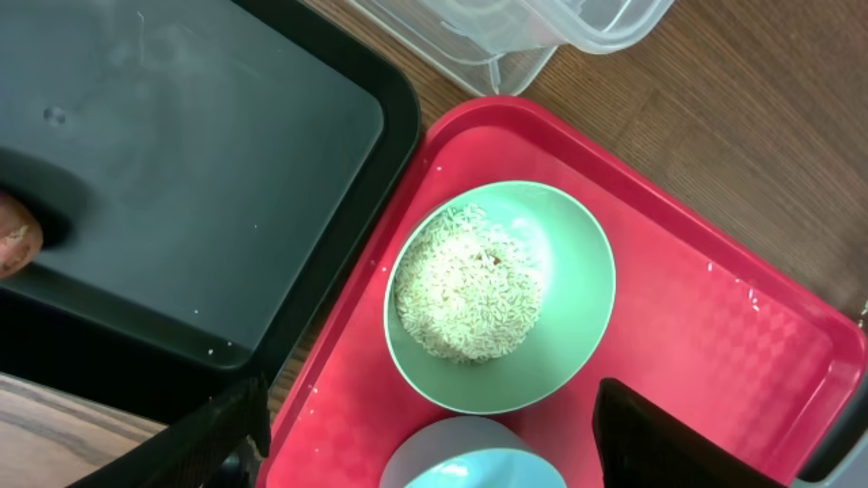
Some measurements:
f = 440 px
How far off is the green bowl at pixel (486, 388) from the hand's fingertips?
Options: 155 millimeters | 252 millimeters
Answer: 155 millimeters
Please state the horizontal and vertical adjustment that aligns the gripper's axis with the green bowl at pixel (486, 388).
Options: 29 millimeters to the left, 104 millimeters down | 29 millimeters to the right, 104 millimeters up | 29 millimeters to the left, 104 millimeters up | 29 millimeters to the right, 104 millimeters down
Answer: 29 millimeters to the right, 104 millimeters down
